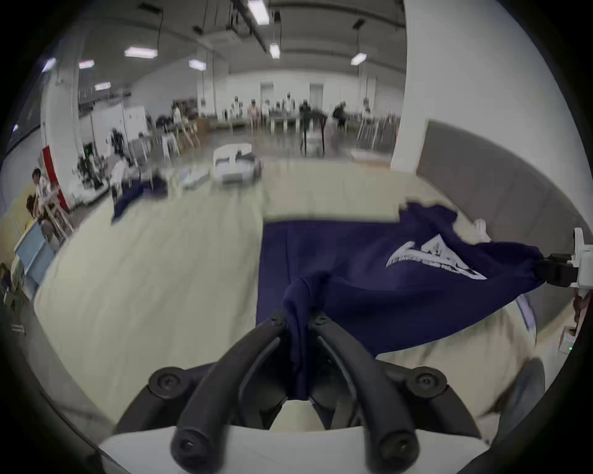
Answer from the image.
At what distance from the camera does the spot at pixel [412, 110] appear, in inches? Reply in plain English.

The distance from the camera to the spot at pixel [412, 110] is 34.3 in.

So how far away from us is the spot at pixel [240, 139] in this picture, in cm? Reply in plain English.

Along the camera's viewing axis, the spot at pixel [240, 139] is 411.8 cm out.

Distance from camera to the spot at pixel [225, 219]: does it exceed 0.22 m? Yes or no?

yes

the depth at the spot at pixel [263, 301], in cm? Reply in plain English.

The spot at pixel [263, 301] sits 28.2 cm from the camera.

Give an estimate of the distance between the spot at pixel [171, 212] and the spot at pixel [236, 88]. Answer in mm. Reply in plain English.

The distance separating the spot at pixel [171, 212] and the spot at pixel [236, 88] is roughly 7443 mm.

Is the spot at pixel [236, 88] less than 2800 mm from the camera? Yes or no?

no

